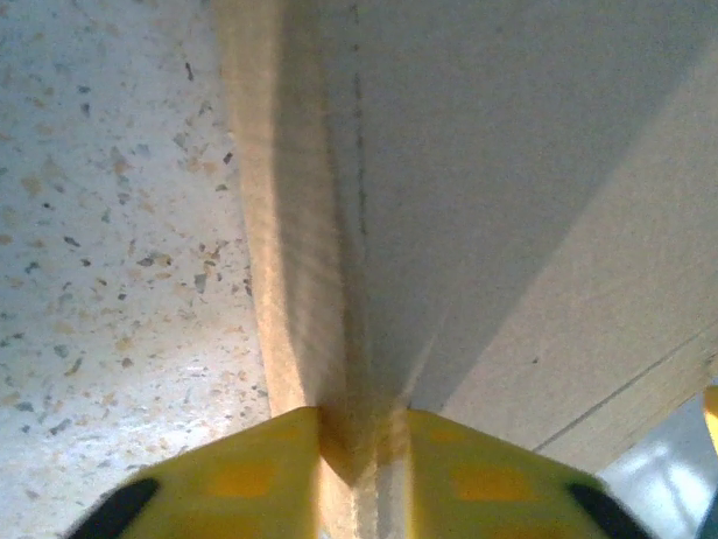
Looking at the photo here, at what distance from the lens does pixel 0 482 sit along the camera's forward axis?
88mm

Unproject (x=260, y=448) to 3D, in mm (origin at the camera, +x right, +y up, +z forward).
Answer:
(-16, -30, 75)

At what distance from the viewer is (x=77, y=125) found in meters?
0.077

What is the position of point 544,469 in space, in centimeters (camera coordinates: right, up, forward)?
(2.9, -3.1, 7.0)

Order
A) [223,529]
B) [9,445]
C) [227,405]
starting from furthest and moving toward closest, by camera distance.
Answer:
[227,405] → [9,445] → [223,529]

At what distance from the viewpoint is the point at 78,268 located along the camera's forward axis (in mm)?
84

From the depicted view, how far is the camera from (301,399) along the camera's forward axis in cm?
10.4

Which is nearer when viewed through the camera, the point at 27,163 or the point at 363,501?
the point at 27,163

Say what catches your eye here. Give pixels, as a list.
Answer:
- paper box [484, 200]

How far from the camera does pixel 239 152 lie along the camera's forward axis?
9.3 centimetres

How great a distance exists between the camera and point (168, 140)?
86 millimetres

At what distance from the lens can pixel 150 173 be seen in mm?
86

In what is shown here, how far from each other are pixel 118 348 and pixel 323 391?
0.044 m

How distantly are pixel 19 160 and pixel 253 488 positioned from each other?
66 mm

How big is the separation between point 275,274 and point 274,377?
0.098 feet

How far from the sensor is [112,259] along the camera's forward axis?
87 mm

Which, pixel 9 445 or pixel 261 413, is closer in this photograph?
pixel 9 445
